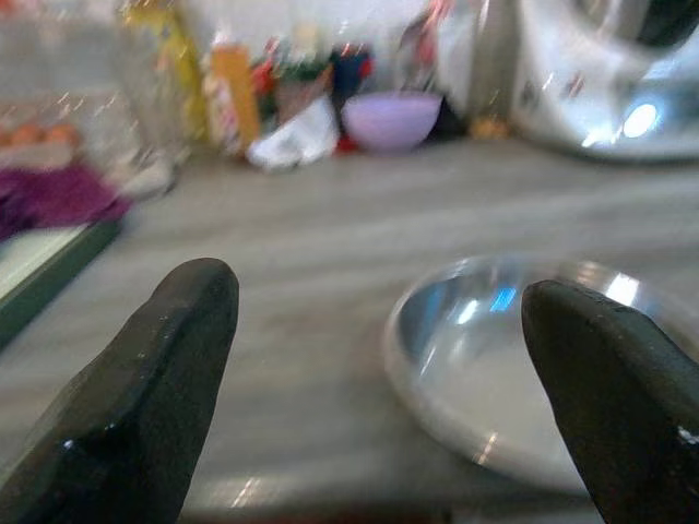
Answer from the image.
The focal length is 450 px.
Query: Please tell me whether the surface at (62,213) or the surface at (454,368) is farther from the camera.
Result: The surface at (62,213)
Query: Please tell me whether the surface at (478,94) or the surface at (582,361) is farther from the camera.
Result: The surface at (478,94)
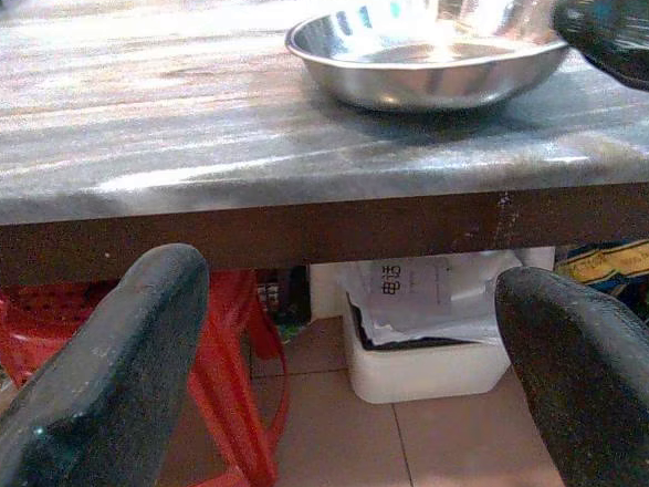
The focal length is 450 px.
Query: Please tell me whether the surface at (186,263) or the white bin at (430,352) is farther from the camera.
Result: The white bin at (430,352)
Query: Please tell me whether the bowl at (429,44) or the red plastic stool at (224,371) is farther from the camera.
Result: The red plastic stool
